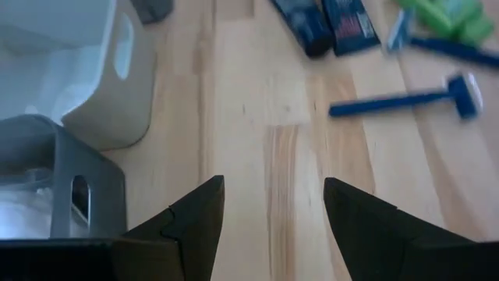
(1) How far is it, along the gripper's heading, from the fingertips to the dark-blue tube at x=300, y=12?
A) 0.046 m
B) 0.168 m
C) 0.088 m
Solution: B
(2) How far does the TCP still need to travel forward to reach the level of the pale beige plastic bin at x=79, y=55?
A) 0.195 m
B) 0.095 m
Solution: A
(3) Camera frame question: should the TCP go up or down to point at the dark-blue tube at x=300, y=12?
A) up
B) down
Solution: A
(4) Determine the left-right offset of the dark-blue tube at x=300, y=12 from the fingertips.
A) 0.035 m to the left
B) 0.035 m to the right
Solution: B
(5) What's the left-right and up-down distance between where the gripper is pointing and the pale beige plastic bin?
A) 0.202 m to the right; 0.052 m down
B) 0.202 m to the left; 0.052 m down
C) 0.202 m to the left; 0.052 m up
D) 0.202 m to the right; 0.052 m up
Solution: C
